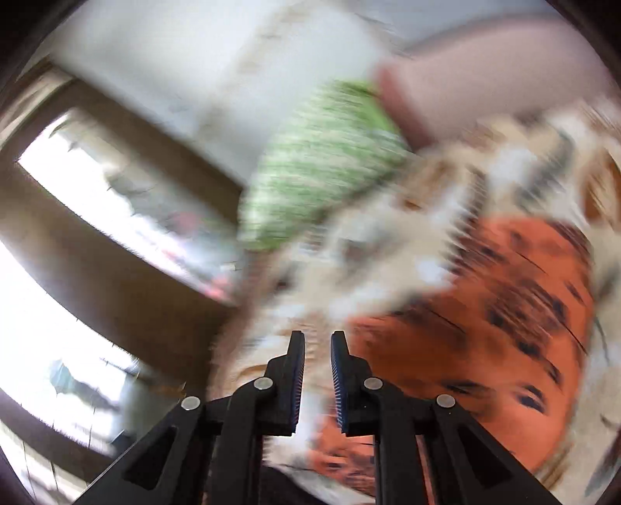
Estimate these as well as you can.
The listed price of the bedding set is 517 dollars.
Input: The point at (280, 265) is how far from the camera? Use a full sentence.
Output: The point at (280, 265) sits 650 millimeters from the camera.
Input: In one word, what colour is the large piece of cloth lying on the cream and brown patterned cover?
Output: Orange
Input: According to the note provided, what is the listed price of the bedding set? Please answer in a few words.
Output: 517 dollars
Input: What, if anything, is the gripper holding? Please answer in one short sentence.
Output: The gripper is not holding anything.
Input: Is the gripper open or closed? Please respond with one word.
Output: Open
Input: Need depth of the orange garment at pixel (497, 311) from the camera. Use a full sentence.
Output: In camera coordinates, the orange garment at pixel (497, 311) has a depth of 223 millimeters.
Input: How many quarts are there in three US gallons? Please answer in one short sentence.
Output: There are 12 quarts in three US gallons.
